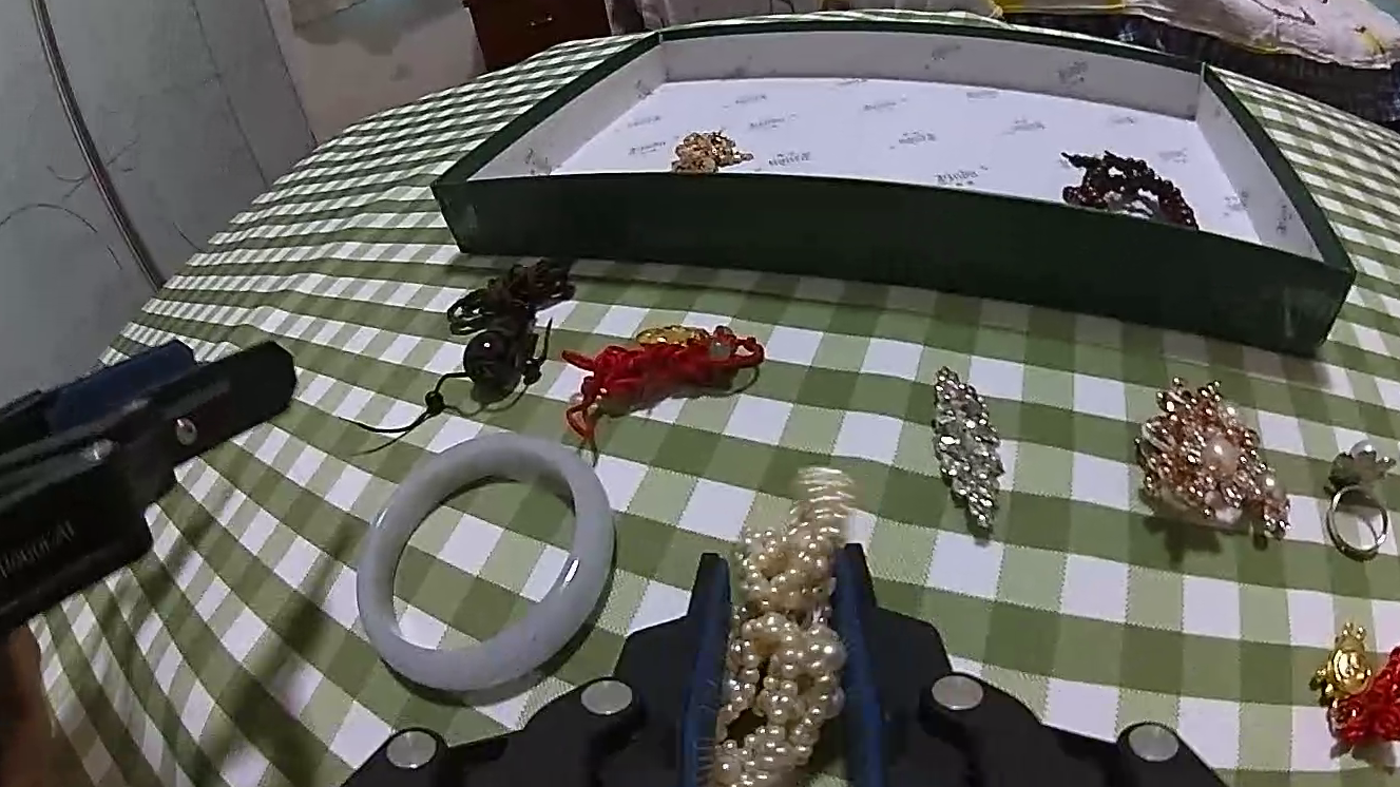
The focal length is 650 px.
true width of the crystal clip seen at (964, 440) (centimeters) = 1.5
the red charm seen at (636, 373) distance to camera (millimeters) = 170
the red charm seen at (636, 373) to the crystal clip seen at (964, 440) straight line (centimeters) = 8.6
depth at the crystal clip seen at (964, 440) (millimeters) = 146
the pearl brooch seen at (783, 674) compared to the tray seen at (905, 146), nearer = pearl brooch
